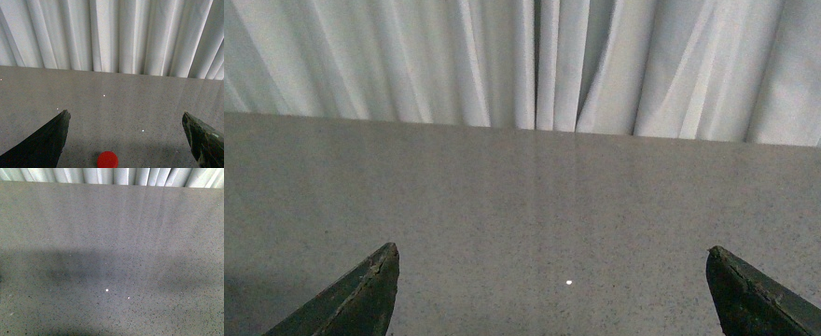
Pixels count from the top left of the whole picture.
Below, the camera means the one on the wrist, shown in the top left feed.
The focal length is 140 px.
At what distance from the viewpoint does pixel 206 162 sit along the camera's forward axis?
0.076 metres

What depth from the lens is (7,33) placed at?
0.652 meters

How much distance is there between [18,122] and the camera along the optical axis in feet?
1.385

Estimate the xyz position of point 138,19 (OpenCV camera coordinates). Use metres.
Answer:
(0.106, -0.272, 0.565)

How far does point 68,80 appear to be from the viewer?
652 mm

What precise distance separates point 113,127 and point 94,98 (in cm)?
16.2

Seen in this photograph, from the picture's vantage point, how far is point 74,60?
27.53 inches

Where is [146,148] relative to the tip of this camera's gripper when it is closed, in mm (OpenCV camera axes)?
(77, 134, 245)

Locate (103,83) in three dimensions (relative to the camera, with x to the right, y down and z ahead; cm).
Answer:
(-3.8, -1.2, 62.9)

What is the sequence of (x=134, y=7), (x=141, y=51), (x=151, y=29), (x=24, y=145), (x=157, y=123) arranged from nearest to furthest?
(x=24, y=145), (x=157, y=123), (x=134, y=7), (x=151, y=29), (x=141, y=51)

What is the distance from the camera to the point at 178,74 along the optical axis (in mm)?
666

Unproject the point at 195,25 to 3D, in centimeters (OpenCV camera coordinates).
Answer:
(32.2, -23.3, 53.1)

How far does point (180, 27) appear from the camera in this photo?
574 mm

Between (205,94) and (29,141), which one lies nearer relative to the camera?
(29,141)

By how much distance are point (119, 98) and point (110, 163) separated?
0.972 ft

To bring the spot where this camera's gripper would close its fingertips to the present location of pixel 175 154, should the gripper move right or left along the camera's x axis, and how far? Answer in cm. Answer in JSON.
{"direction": "right", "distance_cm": 14.4}

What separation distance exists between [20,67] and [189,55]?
2.894 ft

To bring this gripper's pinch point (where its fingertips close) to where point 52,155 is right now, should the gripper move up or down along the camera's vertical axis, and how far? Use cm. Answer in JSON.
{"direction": "down", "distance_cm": 1.8}

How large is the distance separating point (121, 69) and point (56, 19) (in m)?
0.369

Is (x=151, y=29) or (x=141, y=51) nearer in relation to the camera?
(x=151, y=29)

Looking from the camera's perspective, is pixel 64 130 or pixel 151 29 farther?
pixel 151 29

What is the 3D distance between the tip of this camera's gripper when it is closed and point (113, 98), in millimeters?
427

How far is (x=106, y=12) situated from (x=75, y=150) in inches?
20.05

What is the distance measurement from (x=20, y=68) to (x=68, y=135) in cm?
60.4

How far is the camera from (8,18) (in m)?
0.600

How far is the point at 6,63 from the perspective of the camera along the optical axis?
764mm

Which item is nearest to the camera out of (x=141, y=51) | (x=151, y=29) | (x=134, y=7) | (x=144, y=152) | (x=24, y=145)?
(x=24, y=145)
